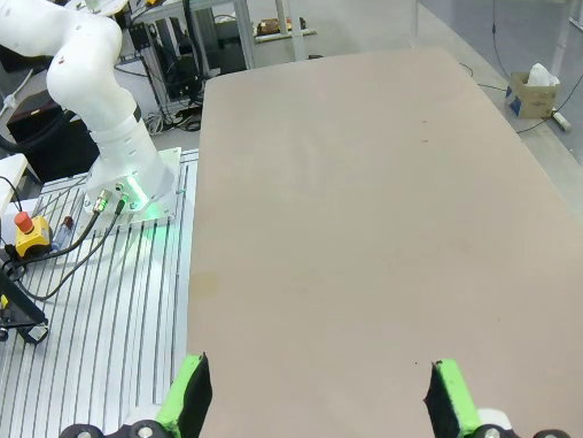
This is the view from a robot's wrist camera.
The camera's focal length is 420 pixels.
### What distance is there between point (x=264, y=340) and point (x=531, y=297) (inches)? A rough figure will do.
About 14 in.

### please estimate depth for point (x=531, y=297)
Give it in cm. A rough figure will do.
About 47 cm.

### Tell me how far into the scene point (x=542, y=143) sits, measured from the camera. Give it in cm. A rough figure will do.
About 199 cm.

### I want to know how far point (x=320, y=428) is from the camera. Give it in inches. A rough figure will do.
About 16 in.

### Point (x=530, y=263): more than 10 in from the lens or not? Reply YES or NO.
YES.

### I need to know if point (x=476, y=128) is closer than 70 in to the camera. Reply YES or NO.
YES.

